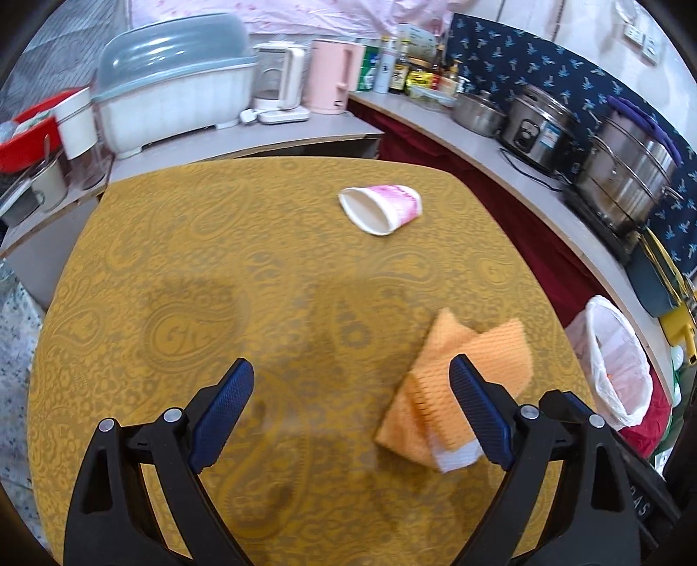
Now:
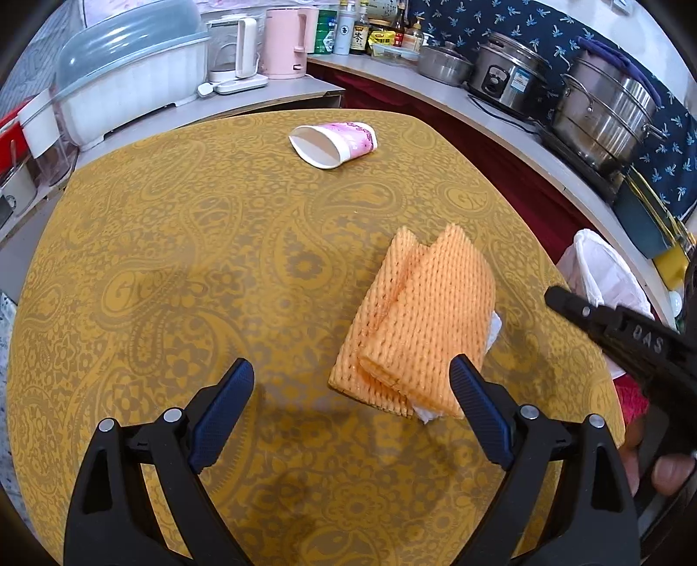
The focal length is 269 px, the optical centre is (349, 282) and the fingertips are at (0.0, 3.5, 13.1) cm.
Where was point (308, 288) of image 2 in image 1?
[358, 358]
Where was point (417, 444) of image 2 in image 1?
[437, 490]
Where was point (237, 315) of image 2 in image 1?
[292, 376]
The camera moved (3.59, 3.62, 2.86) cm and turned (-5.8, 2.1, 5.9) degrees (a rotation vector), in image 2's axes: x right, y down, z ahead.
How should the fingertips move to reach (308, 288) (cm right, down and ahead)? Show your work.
In image 1: (358, 358)
Lens distortion: small
Corrected for the turn = (358, 358) rotated by (5.8, -2.1, -5.9) degrees = (354, 329)
Shift in x = 354 - 308 = 46 px
Pixels from centre = 354 - 349 = 5 px
Depth = (focal length · move right - pixels from centre · move ahead) / shift = (269 · 3.59 - 5 · 2.86) / 46 = (965.71 - 14.3) / 46 = 951.41 / 46 = 20.7 cm
Right of the camera = (x - centre x) · depth / focal length = (308 - 349) · 20.7 / 269 = -3.2 cm
Down from the camera = (y - centre y) · depth / focal length = (288 - 282) · 20.7 / 269 = 0.5 cm
From the fingertips = (right, down, depth) - fingertips = (-3.2, 0.5, 20.7) - (0.0, 3.5, 13.1) = (-3.2, -3.0, 7.6) cm
Between the fingers? no
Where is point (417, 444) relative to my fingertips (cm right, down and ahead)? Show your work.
In image 1: (437, 490)
Lens distortion: too large to triangulate
Depth by eye ≈ 14.7 cm
Right of the camera ≈ 4.4 cm
Down from the camera ≈ 10.5 cm
From the fingertips = (right, down, depth) - fingertips = (4.4, 10.5, 14.7) - (0.0, 3.5, 13.1) = (4.4, 7.0, 1.6) cm
Between the fingers? no
